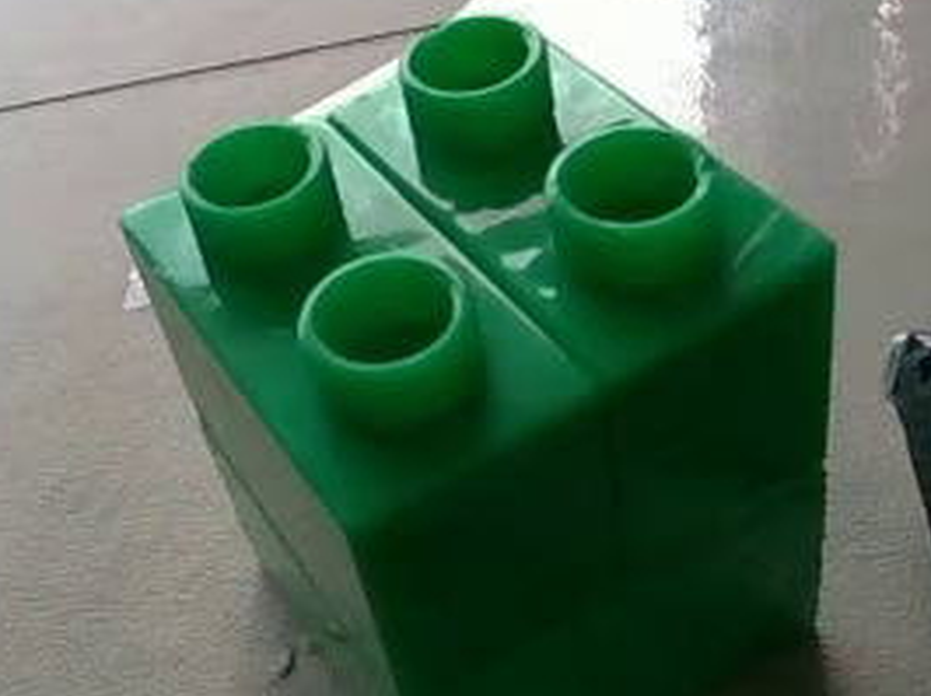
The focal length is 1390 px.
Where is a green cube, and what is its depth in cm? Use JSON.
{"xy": [519, 424], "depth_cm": 7.6}
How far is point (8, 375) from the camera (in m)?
0.145
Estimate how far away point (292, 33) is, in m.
0.180
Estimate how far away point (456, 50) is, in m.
0.094
